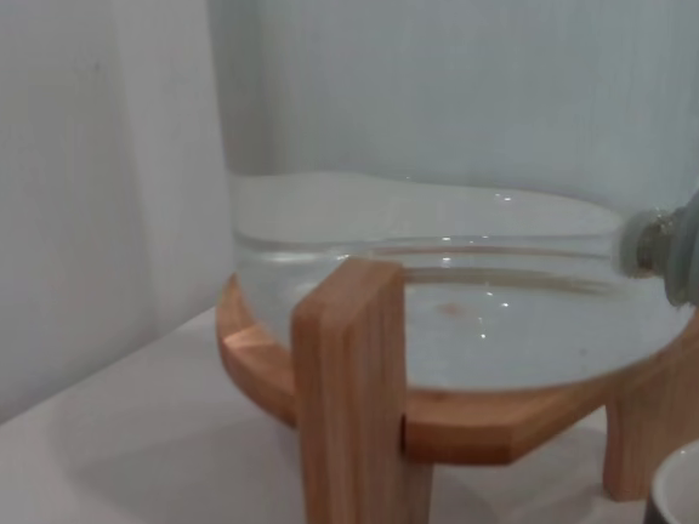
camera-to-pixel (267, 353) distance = 21.3 centimeters
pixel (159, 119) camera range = 41.8 centimeters
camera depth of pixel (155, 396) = 38.0 centimeters
